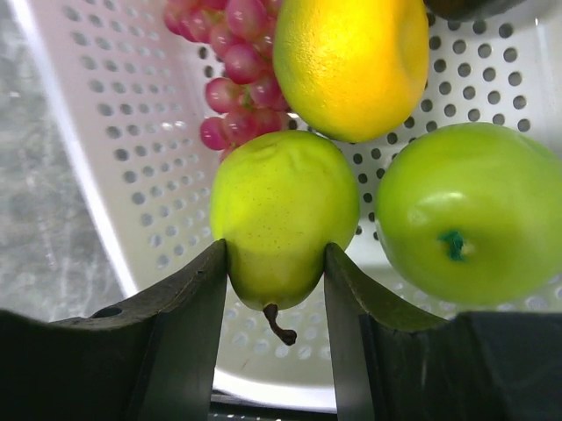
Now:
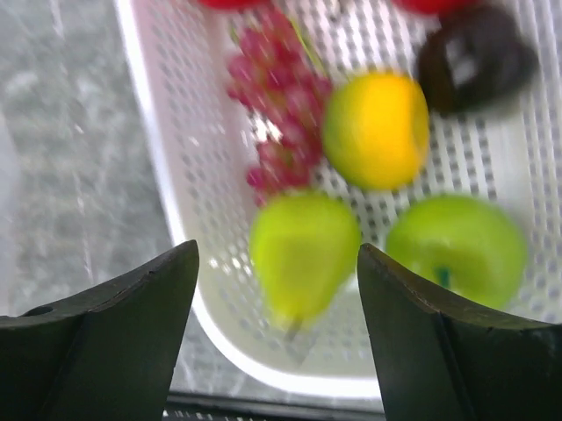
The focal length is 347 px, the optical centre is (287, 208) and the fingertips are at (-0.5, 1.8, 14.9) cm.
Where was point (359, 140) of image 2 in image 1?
[314, 64]
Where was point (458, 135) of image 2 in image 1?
[474, 49]
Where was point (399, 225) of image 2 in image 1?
[391, 177]
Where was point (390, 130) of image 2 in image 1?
[360, 45]
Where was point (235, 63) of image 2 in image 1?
out of view
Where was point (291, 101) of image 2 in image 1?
[232, 16]
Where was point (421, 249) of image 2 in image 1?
[421, 211]
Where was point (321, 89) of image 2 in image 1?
out of view
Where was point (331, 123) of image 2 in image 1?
[278, 41]
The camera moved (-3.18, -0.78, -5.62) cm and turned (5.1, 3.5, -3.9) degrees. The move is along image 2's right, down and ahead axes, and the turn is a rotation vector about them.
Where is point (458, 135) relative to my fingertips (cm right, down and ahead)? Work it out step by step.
In image 1: (474, 49)
Lens distortion: small
With the camera's turn undone = (474, 49) rotated by (-5.1, -3.5, 3.9) degrees = (450, 100)
Disparity in y = 100 - 135 = -35 px
Pixels from centre = 100 - 208 = -108 px
Depth = (focal length × move down - pixels from centre × move ahead) / disparity = (347 × (-0.78) - (-108) × (-5.62)) / (-35) = (-270.66 - 606.96) / (-35) = -877.62 / (-35) = 25.1 cm
Right of the camera = (x - centre x) × depth / focal length = (458 - 287) × 25.1 / 347 = 12.4 cm
Down from the camera = (y - centre y) × depth / focal length = (135 - 208) × 25.1 / 347 = -5.3 cm
From the fingertips = (right, down, depth) - fingertips = (12.4, -5.3, 25.1) - (-0.5, 1.8, 14.9) = (12.9, -7.1, 10.2) cm
Between the fingers? no
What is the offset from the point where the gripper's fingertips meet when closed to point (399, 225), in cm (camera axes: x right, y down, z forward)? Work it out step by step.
In image 1: (391, 177)
Lens distortion: small
With the camera's turn undone = (391, 177) rotated by (-5.1, -3.5, 3.9) degrees = (369, 214)
Disparity in x = 369 - 399 = -30 px
Pixels from centre = 369 - 287 = 82 px
Depth = (focal length × move right - pixels from centre × move ahead) / disparity = (347 × (-3.18) - 82 × (-5.62)) / (-30) = (-1103.46 - (-460.84)) / (-30) = -642.62 / (-30) = 21.4 cm
Right of the camera = (x - centre x) × depth / focal length = (399 - 287) × 21.4 / 347 = 6.9 cm
Down from the camera = (y - centre y) × depth / focal length = (225 - 208) × 21.4 / 347 = 1.0 cm
From the fingertips = (right, down, depth) - fingertips = (6.9, 1.0, 21.4) - (-0.5, 1.8, 14.9) = (7.4, -0.8, 6.5) cm
Between the fingers? no
